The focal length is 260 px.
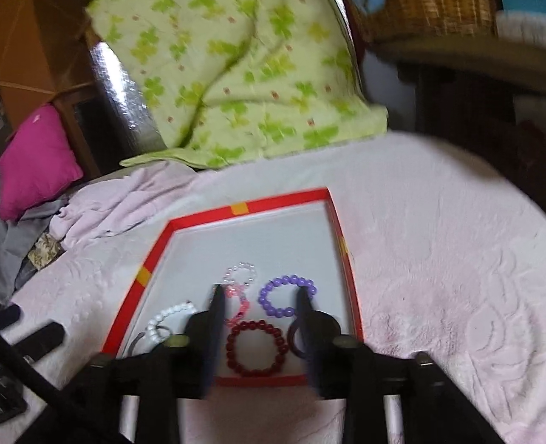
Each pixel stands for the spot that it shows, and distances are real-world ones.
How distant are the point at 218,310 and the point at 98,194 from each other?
0.704 metres

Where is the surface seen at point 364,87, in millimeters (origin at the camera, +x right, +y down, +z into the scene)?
(352, -508, 855)

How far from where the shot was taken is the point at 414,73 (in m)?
0.785

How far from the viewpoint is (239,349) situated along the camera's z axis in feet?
0.750

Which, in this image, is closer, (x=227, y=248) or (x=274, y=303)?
(x=274, y=303)

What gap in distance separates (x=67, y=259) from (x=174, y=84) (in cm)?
65.6

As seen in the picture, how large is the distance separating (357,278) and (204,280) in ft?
0.611

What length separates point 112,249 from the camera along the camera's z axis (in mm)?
463

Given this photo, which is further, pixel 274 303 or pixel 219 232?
pixel 219 232

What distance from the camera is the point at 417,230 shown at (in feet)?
1.011

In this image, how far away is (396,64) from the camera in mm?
792

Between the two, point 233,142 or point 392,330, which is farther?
point 233,142

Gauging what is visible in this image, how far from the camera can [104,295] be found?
0.352 metres

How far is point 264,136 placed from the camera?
723mm

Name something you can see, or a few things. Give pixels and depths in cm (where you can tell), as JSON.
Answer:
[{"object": "dark bangle", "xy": [294, 339]}, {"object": "green floral quilt", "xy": [228, 52], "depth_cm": 72.5}, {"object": "dark red bead bracelet", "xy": [256, 347]}]

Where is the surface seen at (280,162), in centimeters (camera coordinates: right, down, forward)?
(1.7, -13.8, 59.8)

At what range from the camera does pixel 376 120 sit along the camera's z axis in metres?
0.606

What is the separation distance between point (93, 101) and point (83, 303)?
94.5cm
